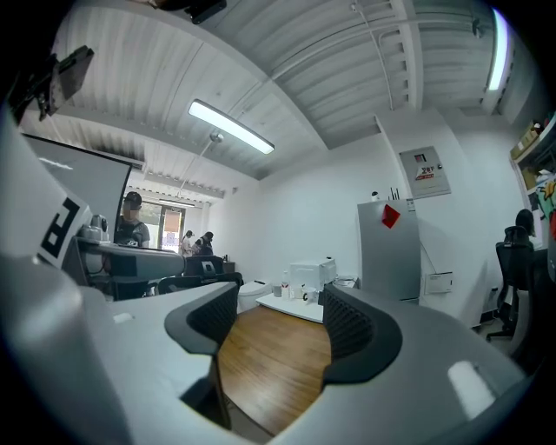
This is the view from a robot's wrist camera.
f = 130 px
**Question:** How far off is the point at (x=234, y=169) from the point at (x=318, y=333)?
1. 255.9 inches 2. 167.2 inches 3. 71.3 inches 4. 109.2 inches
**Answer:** 4

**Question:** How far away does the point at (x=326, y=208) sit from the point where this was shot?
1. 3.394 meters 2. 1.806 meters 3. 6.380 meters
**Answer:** 2

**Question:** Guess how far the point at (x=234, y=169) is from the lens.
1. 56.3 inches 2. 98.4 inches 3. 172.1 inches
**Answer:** 2

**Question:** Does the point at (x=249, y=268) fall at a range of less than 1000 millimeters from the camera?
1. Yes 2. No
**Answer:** 2

